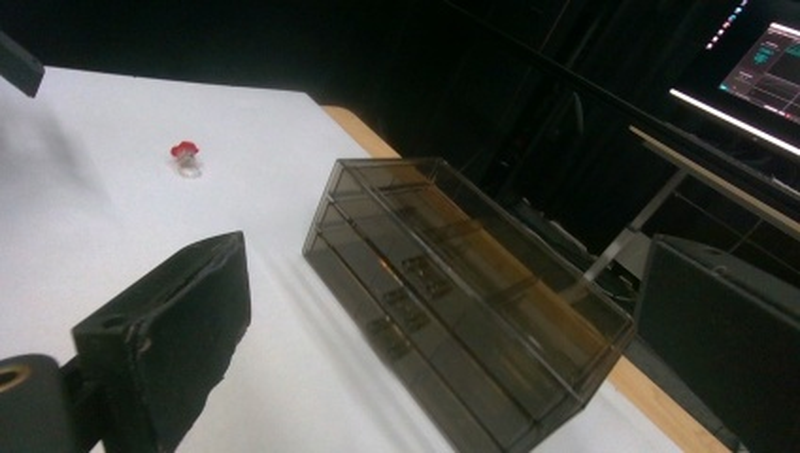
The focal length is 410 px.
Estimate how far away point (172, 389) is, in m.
0.061
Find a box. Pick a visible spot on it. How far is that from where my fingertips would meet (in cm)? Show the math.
Where the fingertips would meet: at (431, 250), depth ≈ 11.2 cm
Box: at (499, 335), depth ≈ 24.8 cm
Ahead = object depth − fingertip depth = 24.8 − 11.2 = 13.6 cm
Right of the fingertips ≈ 5.2 cm
Down from the fingertips ≈ 5.9 cm
Distance = √(ahead² + right² + down²) = √(13.6² + 5.2² + 5.9²) = 15.7 cm
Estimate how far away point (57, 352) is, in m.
0.231
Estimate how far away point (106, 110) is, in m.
0.426
